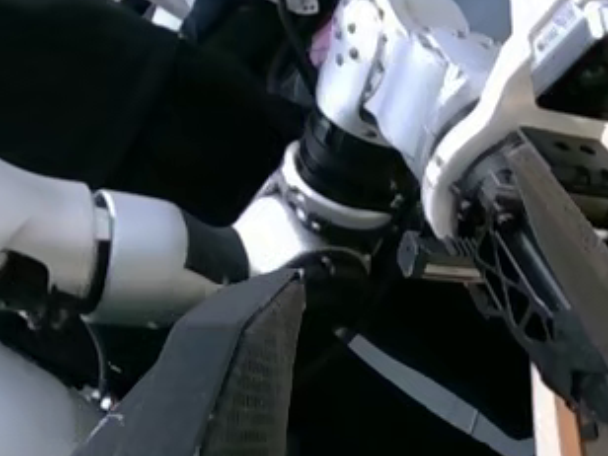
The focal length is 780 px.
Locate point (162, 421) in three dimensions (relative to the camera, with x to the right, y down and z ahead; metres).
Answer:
(-0.012, 0.017, 0.069)

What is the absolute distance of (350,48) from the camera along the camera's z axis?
33.5 centimetres

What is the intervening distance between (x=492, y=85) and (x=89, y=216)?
0.208 m

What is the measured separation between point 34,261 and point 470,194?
0.204 meters

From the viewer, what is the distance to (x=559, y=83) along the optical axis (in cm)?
22.2

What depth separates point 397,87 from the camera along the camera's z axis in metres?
0.312

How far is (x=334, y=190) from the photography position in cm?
40.0

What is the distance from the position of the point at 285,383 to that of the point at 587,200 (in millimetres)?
180

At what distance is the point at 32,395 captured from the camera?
0.328 meters

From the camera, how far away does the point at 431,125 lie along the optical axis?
29.0 cm

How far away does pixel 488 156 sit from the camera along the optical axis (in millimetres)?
241

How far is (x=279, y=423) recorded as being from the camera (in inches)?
3.45

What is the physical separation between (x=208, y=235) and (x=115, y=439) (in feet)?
1.113

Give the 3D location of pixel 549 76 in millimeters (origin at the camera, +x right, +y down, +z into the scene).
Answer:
(73, -45, 222)

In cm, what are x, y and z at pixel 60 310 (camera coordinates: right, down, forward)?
(-10.8, 3.7, 36.9)

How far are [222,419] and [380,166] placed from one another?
32.4cm

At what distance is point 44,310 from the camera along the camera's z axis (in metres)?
0.365
